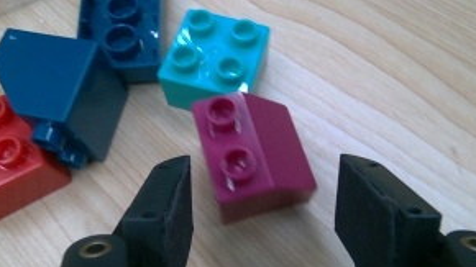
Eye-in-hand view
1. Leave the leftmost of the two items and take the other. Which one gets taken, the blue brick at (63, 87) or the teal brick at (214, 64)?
the teal brick
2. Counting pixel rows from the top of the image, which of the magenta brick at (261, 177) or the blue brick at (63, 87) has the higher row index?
the magenta brick
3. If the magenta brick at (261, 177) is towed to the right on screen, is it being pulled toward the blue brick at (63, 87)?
no
